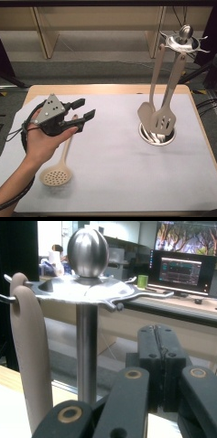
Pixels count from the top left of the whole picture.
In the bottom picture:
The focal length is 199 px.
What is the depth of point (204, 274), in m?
1.781
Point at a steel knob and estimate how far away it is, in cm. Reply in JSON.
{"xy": [88, 252], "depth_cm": 14.2}
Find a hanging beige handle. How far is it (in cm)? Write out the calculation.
Pixel: (30, 351)
Edges: (16, 354), (48, 349)
Size in pixels = sqrt((48 - 16)^2 + (354 - 349)^2) = 32 px
True size ≈ 2.2 cm
Distance from the camera = focal length * true size / size in pixels = 199 * 2.2 / 32 = 13.7 cm
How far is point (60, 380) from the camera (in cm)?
165.9
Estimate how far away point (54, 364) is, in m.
1.863
